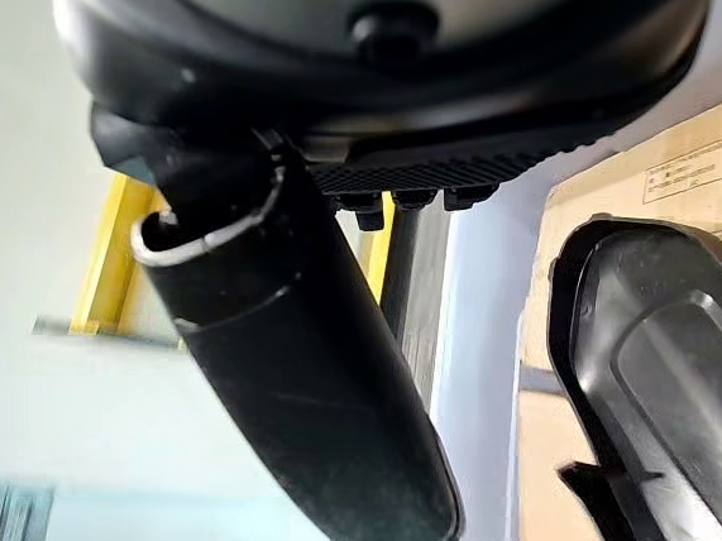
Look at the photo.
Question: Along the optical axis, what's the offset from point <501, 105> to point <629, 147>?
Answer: 23.6 centimeters

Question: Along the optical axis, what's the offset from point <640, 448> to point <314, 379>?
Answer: -13.8 centimeters

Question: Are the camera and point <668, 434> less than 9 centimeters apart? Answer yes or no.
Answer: no

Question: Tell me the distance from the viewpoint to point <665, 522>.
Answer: 17.9 centimeters

